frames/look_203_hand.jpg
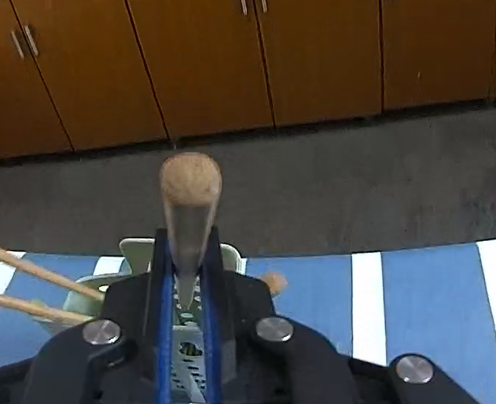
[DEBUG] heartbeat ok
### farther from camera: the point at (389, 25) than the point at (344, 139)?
No.

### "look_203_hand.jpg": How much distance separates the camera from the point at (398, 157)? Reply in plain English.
The z-distance from the camera to the point at (398, 157) is 1.41 m.

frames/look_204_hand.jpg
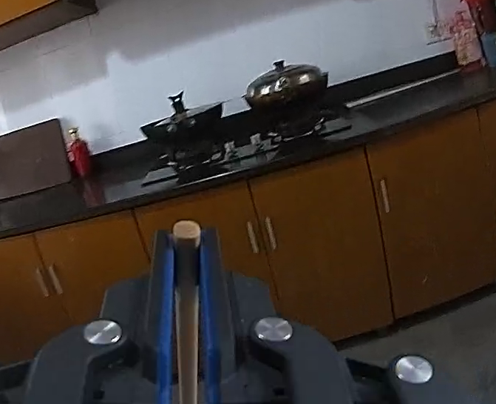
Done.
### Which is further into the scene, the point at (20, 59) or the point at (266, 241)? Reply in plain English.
Of the point at (20, 59) and the point at (266, 241), the more distant from the viewpoint is the point at (20, 59).

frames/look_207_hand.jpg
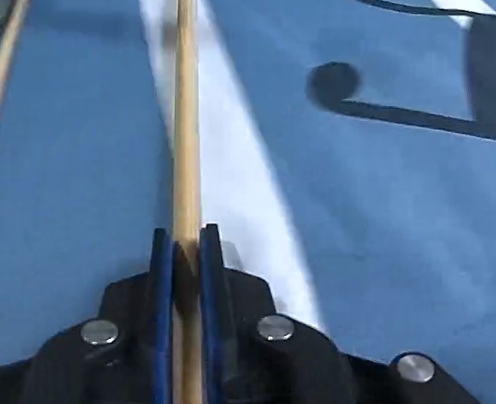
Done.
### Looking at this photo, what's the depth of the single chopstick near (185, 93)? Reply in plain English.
The estimated depth of the single chopstick near (185, 93) from the camera is 0.16 m.

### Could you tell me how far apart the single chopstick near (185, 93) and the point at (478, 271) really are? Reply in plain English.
The point at (478, 271) lies at a distance from the single chopstick near (185, 93) of about 0.11 m.

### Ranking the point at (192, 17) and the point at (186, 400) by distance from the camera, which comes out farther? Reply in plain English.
From the camera's viewpoint, the farther of the point at (192, 17) and the point at (186, 400) is the point at (192, 17).

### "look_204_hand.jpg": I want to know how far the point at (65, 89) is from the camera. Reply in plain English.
In camera coordinates, the point at (65, 89) has a depth of 1.84 m.

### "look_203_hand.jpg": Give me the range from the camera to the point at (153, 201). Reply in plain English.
From the lens, the point at (153, 201) is about 1.45 m away.

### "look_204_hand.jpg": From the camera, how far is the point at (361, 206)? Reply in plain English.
The distance between the lens and the point at (361, 206) is 1.41 m.

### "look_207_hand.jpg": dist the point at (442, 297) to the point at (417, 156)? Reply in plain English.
From the point at (442, 297) to the point at (417, 156) it is 0.05 m.

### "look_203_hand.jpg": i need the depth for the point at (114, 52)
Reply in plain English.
The camera sees the point at (114, 52) at a depth of 1.32 m.

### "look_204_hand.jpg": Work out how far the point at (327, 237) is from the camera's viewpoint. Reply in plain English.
Relative to the camera, the point at (327, 237) sits at a depth of 1.43 m.

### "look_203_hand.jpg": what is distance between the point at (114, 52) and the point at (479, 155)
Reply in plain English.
The point at (114, 52) and the point at (479, 155) are 1.22 m apart.

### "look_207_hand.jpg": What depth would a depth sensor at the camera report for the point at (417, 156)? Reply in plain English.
The camera sees the point at (417, 156) at a depth of 0.14 m.

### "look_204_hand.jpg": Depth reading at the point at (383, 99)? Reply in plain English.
Seen from the camera, the point at (383, 99) lies at a depth of 1.71 m.

